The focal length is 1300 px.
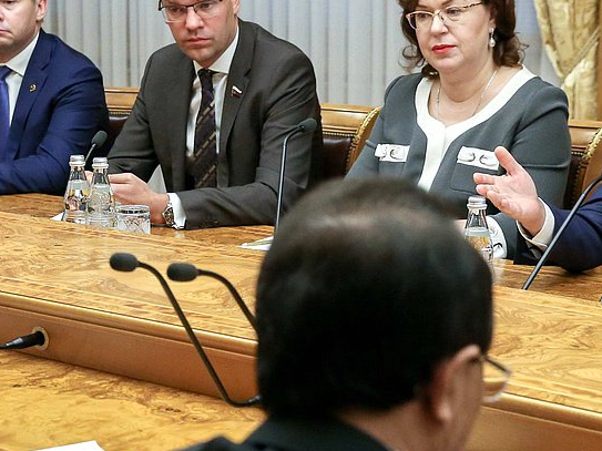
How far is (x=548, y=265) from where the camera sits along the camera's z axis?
2.78 meters

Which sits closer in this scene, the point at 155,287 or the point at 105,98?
the point at 155,287

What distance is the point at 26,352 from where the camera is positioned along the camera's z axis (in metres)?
2.24

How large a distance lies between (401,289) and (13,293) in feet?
4.78

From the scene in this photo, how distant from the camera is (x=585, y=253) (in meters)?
2.68

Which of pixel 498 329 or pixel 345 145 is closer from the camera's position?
pixel 498 329

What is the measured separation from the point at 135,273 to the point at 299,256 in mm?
1460

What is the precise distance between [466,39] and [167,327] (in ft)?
4.77

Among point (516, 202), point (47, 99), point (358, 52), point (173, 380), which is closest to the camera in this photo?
point (173, 380)

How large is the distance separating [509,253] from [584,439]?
4.51 feet

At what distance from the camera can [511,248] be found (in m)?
2.99

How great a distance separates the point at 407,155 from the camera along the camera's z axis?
3311 millimetres

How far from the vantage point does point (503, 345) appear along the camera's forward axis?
6.47 feet

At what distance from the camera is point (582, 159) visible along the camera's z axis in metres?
3.43

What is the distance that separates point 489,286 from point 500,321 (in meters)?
1.12

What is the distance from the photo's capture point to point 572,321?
2.11 metres

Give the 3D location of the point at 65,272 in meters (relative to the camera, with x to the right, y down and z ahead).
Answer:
(-0.45, 0.09, 2.44)

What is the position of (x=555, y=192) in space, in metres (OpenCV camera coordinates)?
(0.61, -0.08, 3.16)

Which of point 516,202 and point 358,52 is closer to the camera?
point 516,202

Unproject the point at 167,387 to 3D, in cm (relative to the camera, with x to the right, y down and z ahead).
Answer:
(-21, 26, 205)

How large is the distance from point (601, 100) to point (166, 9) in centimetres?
178

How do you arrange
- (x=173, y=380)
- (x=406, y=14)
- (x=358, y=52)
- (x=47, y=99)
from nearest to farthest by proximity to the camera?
(x=173, y=380) → (x=406, y=14) → (x=47, y=99) → (x=358, y=52)

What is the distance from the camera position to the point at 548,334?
6.69 feet
